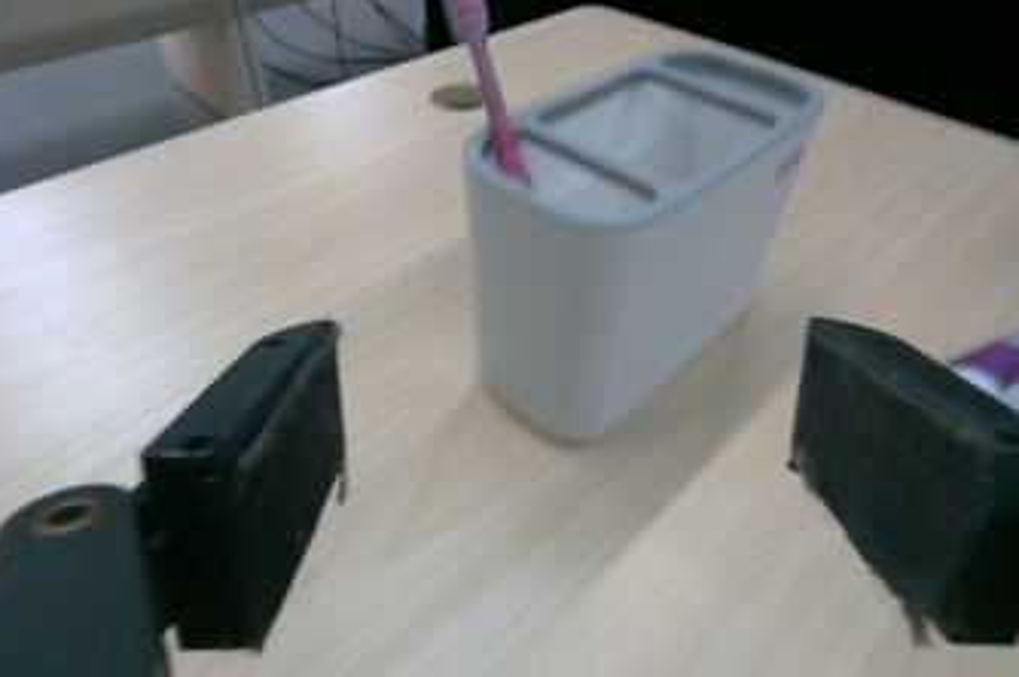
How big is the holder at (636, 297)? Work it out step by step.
True size ~ 17.2 cm
Edge pixels: (532, 418), (673, 51)
Apparent size = sqrt((673 - 532)**2 + (418 - 51)**2) = 393 px
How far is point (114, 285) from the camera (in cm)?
33.5
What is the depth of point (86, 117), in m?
1.713
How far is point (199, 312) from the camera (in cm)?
32.3
